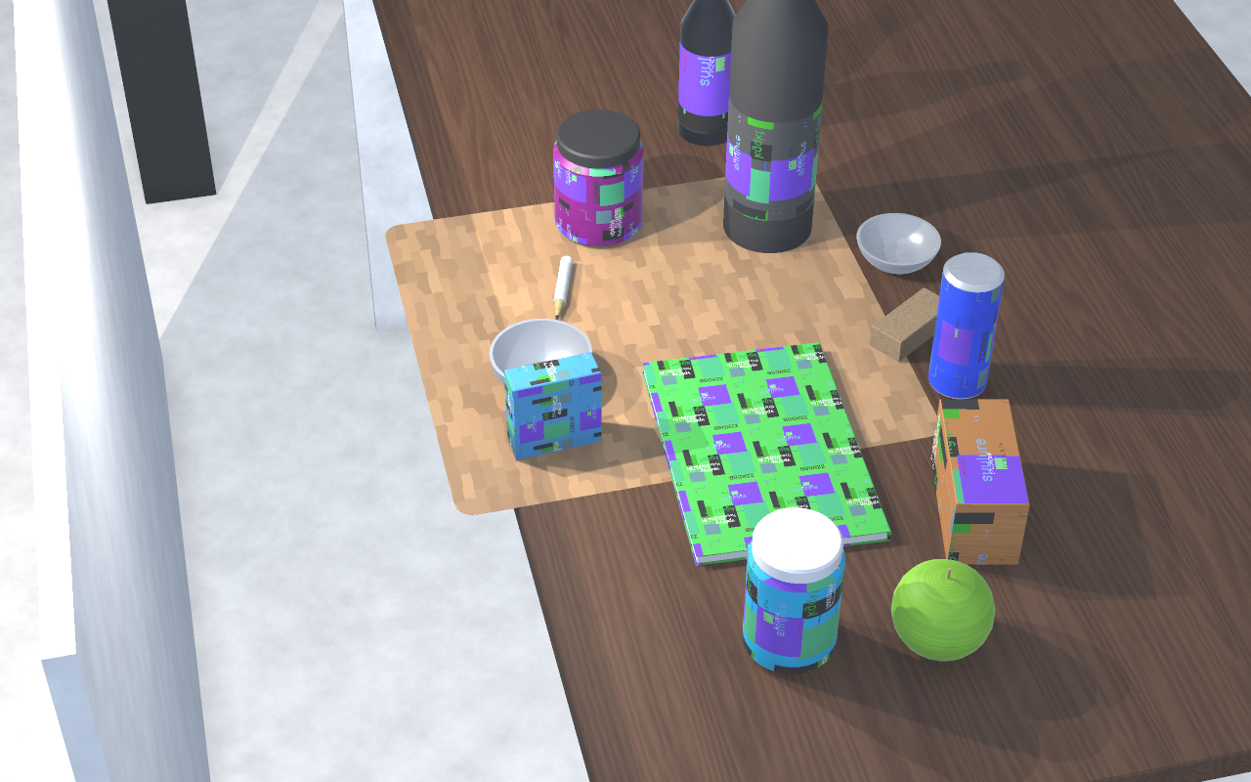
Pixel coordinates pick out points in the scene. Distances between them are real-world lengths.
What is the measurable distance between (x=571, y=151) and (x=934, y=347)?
39.5 centimetres

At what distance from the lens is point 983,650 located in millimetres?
1660

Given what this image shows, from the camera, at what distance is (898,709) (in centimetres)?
161.5

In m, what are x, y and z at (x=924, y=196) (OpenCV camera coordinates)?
(0.302, -0.196, 2.099)

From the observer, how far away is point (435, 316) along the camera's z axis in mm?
1959

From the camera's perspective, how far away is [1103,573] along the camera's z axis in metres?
1.72

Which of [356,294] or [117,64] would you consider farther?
[117,64]

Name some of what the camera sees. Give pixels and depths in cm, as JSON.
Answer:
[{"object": "marker", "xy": [562, 284], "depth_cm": 197.5}, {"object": "can", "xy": [966, 325], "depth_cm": 181.3}]

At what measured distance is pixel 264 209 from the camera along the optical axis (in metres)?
3.35

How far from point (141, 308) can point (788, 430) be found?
1.14 m

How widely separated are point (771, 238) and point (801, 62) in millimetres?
202

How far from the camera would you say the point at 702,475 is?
1.79 metres

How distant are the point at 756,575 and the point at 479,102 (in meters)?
0.82

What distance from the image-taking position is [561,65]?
2.27 metres

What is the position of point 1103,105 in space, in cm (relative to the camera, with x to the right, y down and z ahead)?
(51.2, -30.6, 222.0)

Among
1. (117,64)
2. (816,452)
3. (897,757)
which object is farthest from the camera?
(117,64)

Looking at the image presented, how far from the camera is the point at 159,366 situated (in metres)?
2.94

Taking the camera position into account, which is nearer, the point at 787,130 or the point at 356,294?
the point at 787,130
